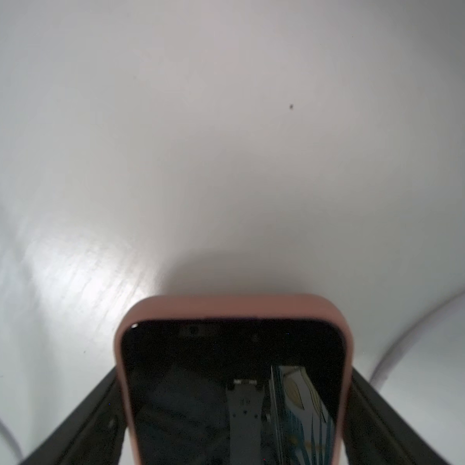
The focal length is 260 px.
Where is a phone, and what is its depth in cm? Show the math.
Pixel: (235, 370)
Endpoints: (119, 379), (350, 379)
Span in pixels = 350 - 119 = 231 px
Actual span ≈ 7.3 cm
Distance from the camera = focal length * actual span / span in pixels = 260 * 7.3 / 231 = 8.2 cm
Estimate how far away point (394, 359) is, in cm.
10.5
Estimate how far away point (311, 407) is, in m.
0.085
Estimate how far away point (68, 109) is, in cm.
8.6
